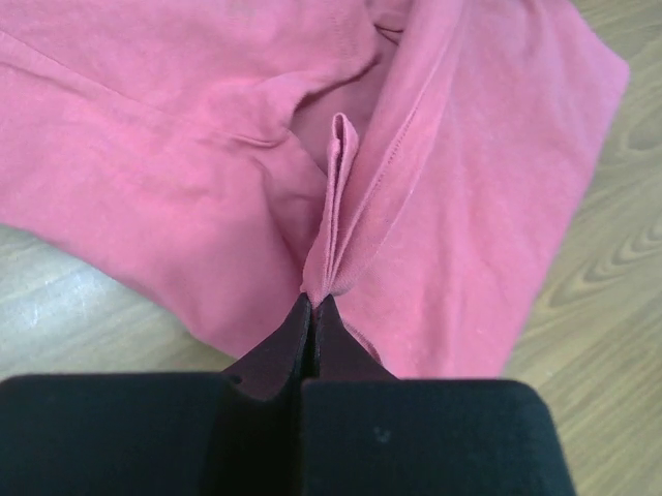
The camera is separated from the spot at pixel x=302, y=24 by 204 millimeters.
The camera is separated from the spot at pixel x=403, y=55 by 182 millimeters.
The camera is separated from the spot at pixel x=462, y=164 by 228 millimeters.
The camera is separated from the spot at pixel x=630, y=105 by 296 millimeters.
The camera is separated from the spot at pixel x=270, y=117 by 195 millimeters.
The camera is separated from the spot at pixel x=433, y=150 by 221 millimeters.
